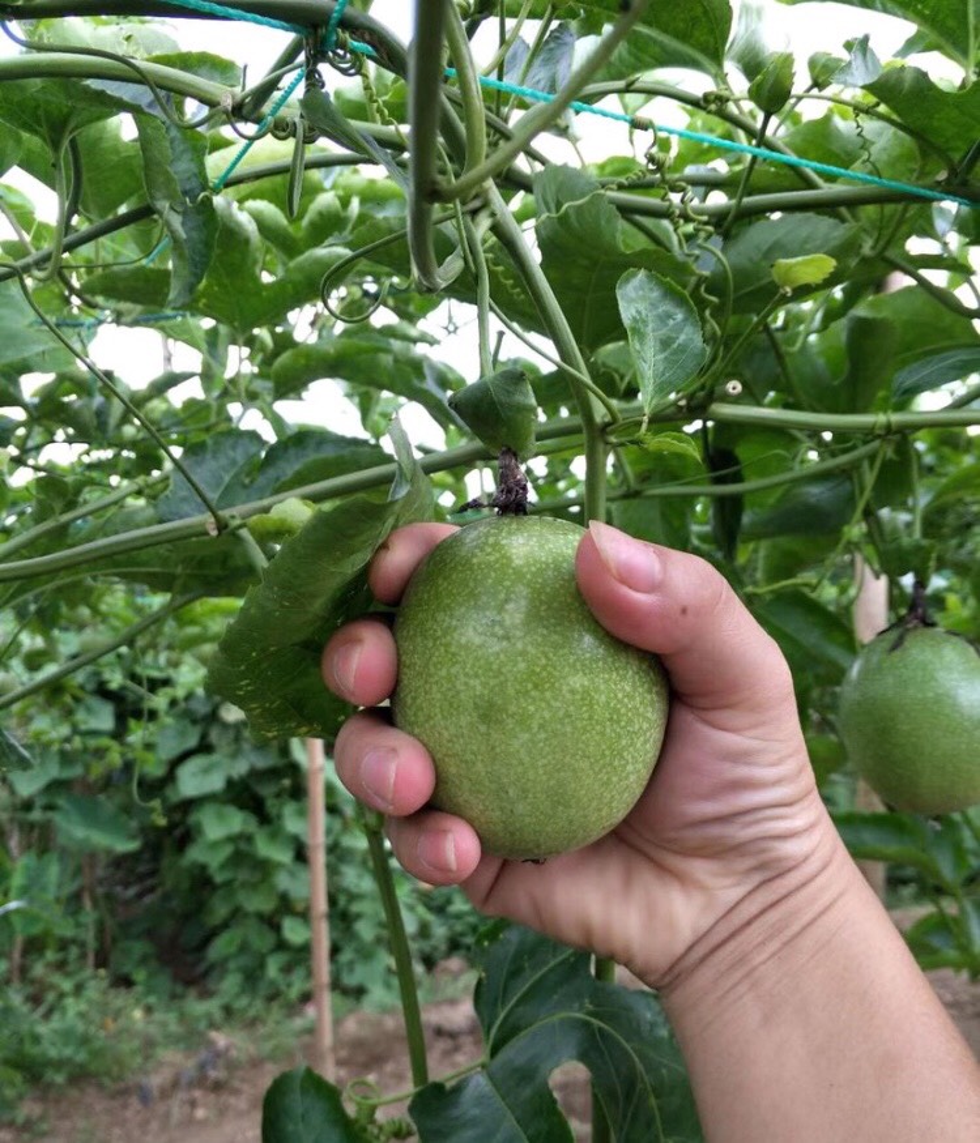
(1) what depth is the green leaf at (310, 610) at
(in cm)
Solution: 40.1
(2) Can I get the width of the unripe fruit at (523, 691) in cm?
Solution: 5.8
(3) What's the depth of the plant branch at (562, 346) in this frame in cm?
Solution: 37.5
